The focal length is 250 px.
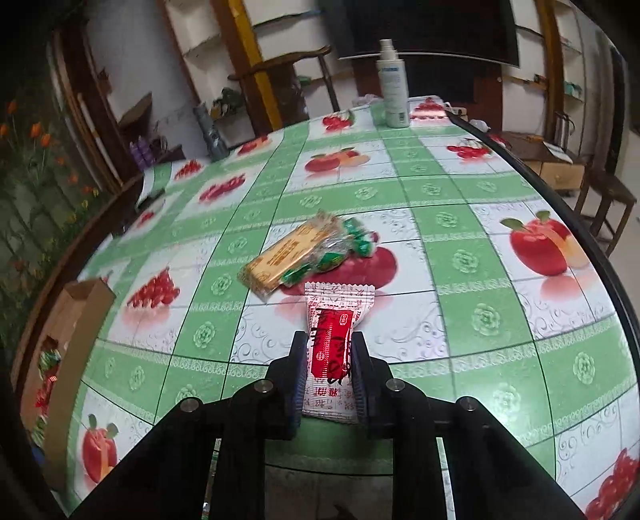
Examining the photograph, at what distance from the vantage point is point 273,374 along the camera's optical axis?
9.0 cm

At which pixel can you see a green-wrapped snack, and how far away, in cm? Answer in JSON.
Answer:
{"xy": [340, 248], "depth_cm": 17.5}

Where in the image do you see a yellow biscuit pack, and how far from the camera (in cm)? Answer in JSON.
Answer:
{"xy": [286, 251], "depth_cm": 19.2}

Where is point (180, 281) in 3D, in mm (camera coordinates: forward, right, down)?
(218, -147, 6)

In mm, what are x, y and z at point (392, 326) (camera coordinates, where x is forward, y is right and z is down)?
(140, 39, 30)

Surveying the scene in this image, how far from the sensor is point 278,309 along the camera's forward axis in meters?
0.169

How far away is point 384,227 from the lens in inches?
7.86

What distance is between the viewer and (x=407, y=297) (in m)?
0.151

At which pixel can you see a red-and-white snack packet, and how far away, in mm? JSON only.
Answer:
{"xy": [334, 332], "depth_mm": 122}

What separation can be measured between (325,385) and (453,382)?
6.7cm

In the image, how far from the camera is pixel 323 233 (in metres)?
0.196

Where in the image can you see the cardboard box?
[86, 303]

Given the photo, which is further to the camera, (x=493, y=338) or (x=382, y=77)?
(x=382, y=77)

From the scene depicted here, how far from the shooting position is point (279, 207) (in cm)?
26.2

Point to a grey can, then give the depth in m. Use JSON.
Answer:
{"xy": [211, 135], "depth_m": 0.455}

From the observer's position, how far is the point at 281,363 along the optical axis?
0.314ft

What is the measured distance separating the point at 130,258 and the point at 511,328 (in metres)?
0.460

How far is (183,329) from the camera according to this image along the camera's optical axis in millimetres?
176

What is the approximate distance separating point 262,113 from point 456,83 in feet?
4.139

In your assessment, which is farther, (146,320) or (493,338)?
(146,320)

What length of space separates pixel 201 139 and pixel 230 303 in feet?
5.754

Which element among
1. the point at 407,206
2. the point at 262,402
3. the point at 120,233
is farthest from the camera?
the point at 120,233

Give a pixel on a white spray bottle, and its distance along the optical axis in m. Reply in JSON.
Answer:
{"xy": [394, 83], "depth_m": 0.313}
